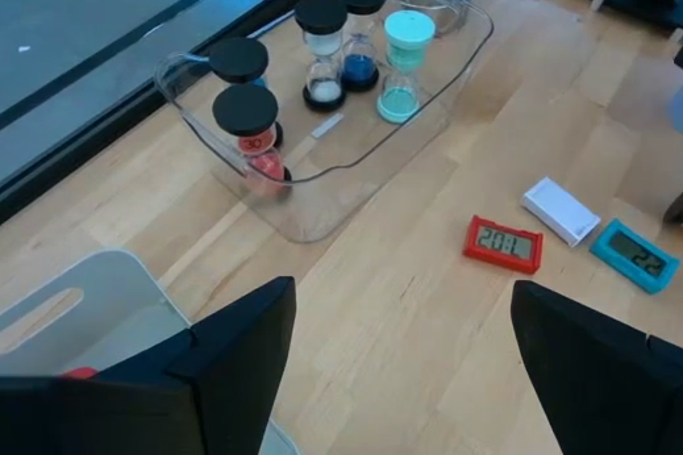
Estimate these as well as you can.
Drag the white block at pixel x=559, y=211 horizontally toward the nearest side edge of the frame. Which of its sides is at the front, left or right?
(A) right (B) left
Answer:
A
If I nudge the white block at pixel x=559, y=211 horizontally to increase its separation from the gripper, does it move left or right?
(A) left (B) right
Answer:
B
For the red clock at pixel x=503, y=245 to stay on its side of the gripper but get farther away, must it move right or left in the camera's view?
(A) left (B) right
Answer:
B
Would tapping the red clock at pixel x=503, y=245 from the right move it closer to the middle of the image?
(A) no (B) yes
Answer:
B
